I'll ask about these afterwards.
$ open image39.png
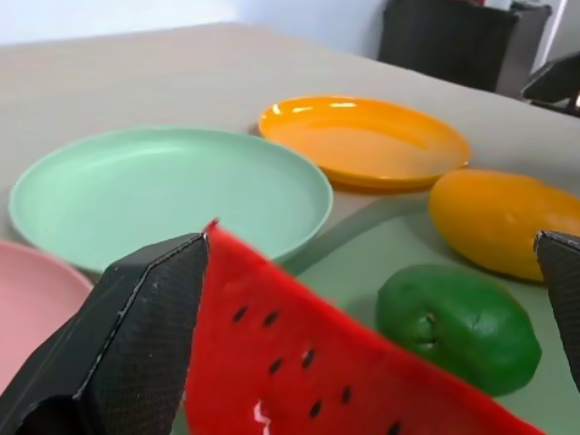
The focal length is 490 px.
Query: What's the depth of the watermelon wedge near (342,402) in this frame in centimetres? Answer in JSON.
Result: {"estimate_cm": 13.7}
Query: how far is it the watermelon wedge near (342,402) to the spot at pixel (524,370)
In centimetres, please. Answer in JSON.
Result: {"estimate_cm": 9.8}
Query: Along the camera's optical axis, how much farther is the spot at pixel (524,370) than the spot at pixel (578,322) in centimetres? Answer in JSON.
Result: {"estimate_cm": 10.8}
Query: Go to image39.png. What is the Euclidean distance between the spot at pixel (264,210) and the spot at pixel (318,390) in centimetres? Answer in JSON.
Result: {"estimate_cm": 19.6}
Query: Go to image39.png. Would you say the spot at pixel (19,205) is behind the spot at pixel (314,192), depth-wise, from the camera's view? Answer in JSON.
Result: {"estimate": false}
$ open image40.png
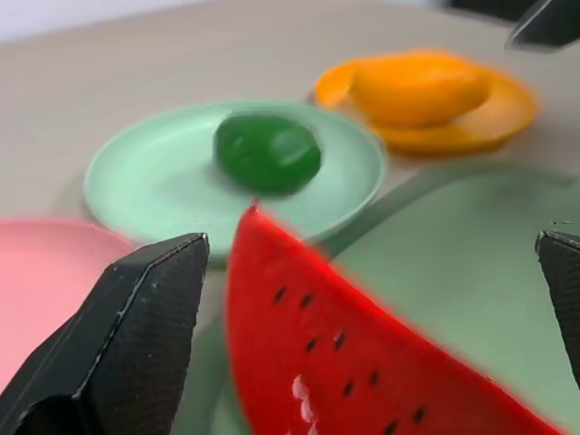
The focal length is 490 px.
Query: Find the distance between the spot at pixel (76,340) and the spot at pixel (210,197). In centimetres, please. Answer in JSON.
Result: {"estimate_cm": 25.5}
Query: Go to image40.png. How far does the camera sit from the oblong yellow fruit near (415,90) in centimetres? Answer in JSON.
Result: {"estimate_cm": 36.6}
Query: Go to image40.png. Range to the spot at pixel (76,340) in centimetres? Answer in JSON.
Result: {"estimate_cm": 6.5}
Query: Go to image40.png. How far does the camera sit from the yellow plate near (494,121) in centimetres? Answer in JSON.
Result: {"estimate_cm": 38.6}
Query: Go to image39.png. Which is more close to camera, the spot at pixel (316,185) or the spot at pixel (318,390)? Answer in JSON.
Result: {"estimate": "spot at pixel (318,390)"}
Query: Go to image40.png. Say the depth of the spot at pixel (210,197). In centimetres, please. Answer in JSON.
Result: {"estimate_cm": 31.7}
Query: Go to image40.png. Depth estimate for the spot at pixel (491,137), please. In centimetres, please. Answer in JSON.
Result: {"estimate_cm": 35.2}
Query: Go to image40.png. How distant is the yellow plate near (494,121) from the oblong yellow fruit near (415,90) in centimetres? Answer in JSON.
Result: {"estimate_cm": 7.8}
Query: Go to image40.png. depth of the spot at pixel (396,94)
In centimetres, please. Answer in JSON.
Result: {"estimate_cm": 36.8}
